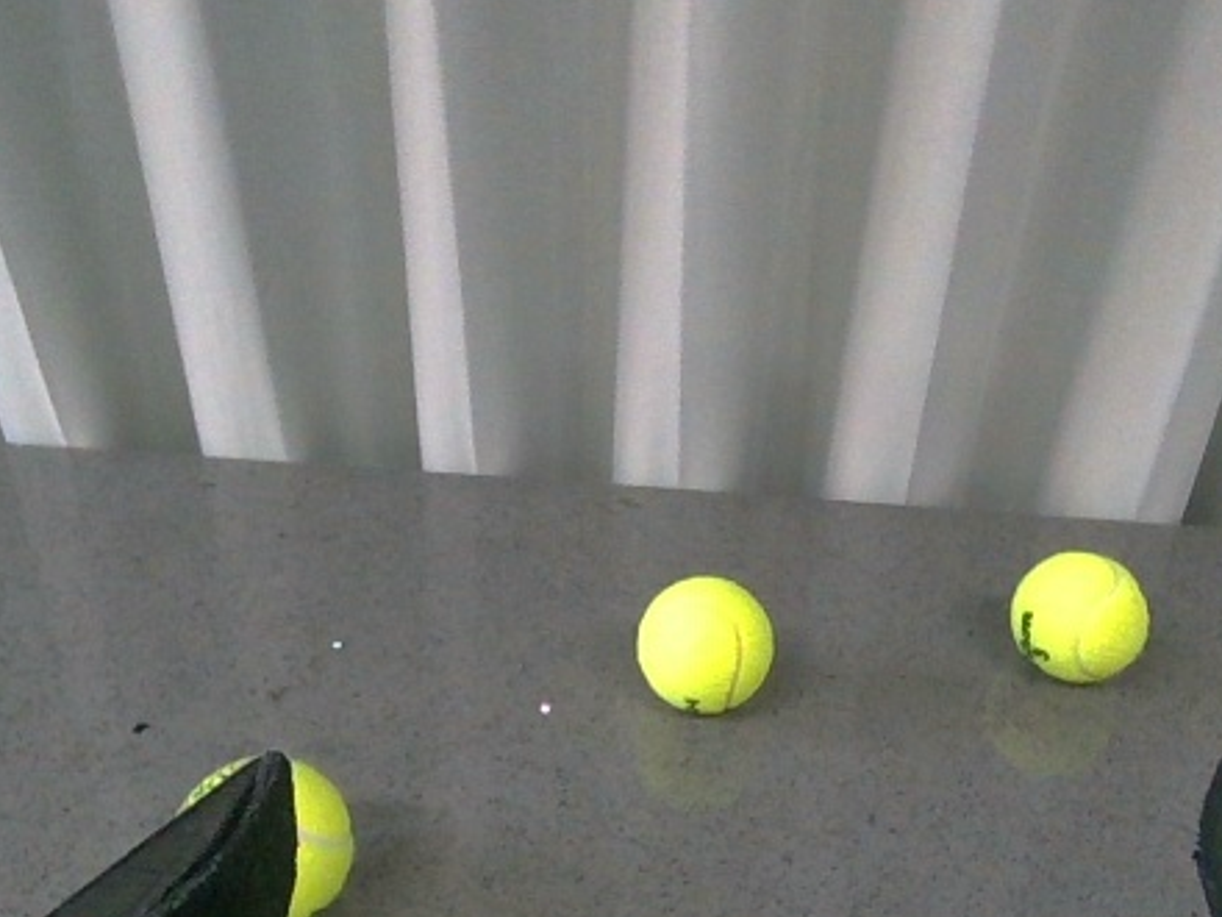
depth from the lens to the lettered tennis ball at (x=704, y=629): 20.8 inches
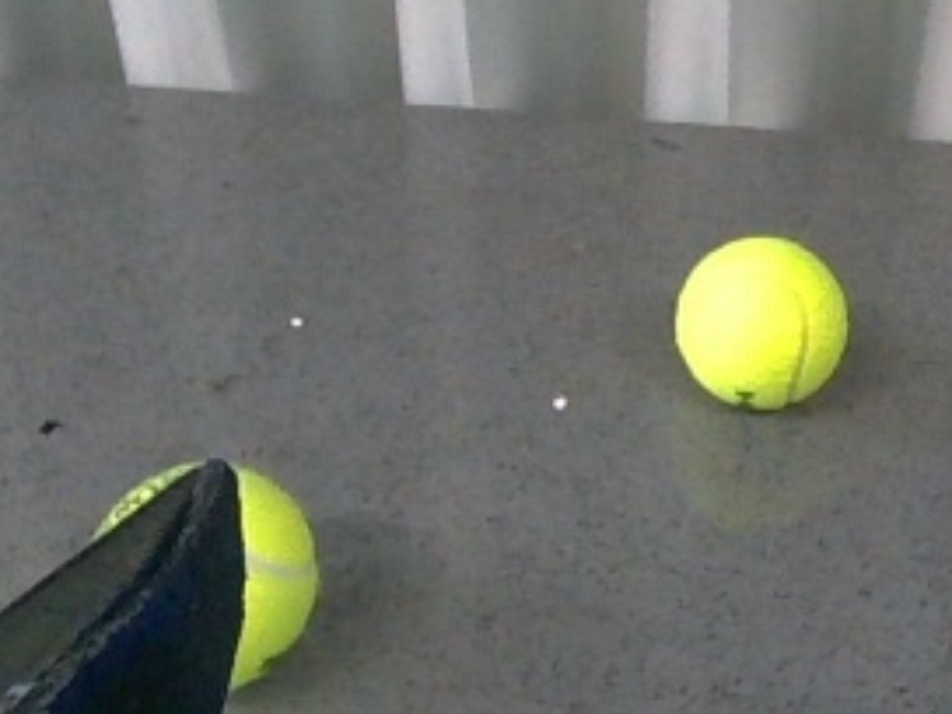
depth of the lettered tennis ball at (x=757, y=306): 20.8 inches
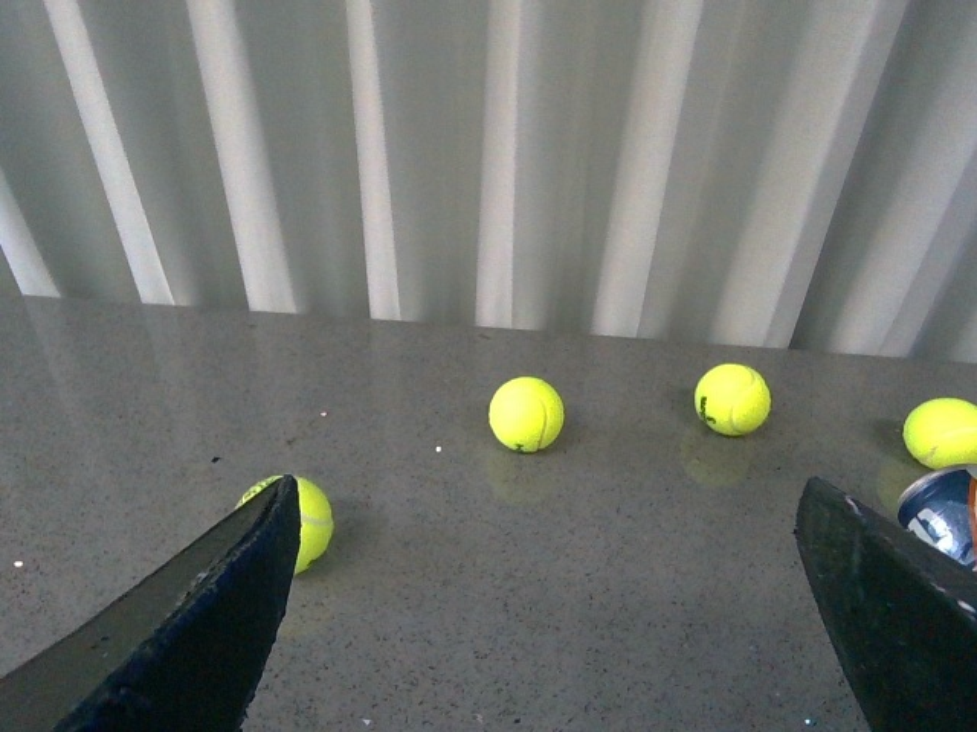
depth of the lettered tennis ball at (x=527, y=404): 20.9 inches
